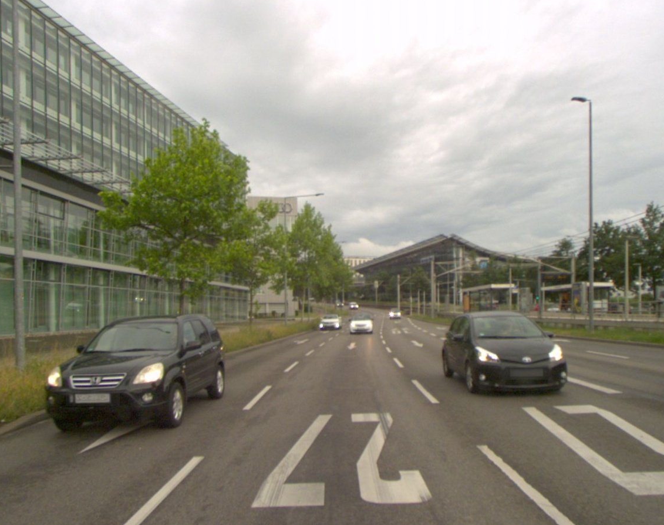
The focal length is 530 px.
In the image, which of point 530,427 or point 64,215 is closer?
point 530,427

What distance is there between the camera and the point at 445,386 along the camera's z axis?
452 inches

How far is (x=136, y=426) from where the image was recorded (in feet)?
22.6

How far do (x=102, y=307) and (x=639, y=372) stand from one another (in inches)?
1257

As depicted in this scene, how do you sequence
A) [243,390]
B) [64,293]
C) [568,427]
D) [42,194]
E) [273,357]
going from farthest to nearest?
[64,293], [42,194], [273,357], [243,390], [568,427]

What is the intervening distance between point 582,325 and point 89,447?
2849 cm

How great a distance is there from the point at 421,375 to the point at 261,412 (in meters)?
5.52

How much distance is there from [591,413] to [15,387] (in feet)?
34.8

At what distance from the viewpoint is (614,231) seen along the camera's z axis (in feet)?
238

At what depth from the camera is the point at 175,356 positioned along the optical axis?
355 inches

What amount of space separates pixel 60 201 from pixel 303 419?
2686 centimetres

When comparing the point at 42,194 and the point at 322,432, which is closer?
the point at 322,432

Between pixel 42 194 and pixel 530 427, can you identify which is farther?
pixel 42 194

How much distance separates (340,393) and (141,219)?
13.5 meters

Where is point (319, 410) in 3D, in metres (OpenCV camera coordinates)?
(-0.23, 2.62, 9.24)

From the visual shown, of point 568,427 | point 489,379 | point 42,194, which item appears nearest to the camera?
point 568,427

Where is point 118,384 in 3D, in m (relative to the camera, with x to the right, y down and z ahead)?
(-2.86, 1.64, 6.98)

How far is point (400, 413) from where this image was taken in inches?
340

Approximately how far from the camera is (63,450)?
691cm

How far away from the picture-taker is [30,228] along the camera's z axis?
27859 mm

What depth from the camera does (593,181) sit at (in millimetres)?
25821

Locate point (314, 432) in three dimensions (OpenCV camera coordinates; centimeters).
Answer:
(-26, 245, 744)

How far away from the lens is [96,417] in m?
6.78
